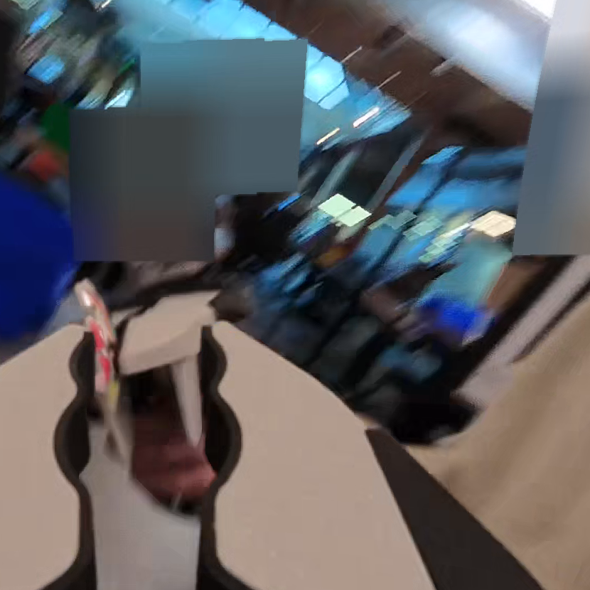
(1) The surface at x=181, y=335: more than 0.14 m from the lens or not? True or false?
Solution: true
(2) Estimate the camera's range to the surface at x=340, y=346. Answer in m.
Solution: 4.50
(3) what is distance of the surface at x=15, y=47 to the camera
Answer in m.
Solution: 2.21
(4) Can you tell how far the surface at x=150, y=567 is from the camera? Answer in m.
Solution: 0.34
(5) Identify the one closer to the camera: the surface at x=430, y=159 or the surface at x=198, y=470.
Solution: surface at x=198, y=470
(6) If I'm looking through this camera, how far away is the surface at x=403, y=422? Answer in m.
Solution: 3.30
